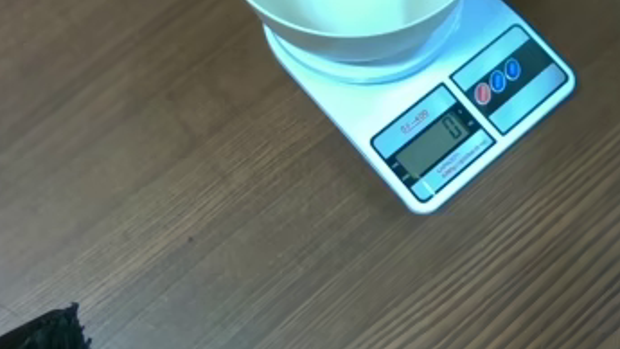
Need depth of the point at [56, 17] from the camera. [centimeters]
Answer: 47.0 centimeters.
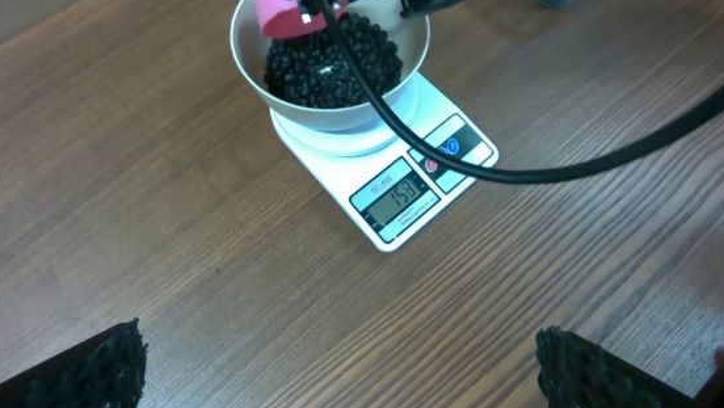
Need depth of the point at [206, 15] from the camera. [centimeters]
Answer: 48.6 centimeters.
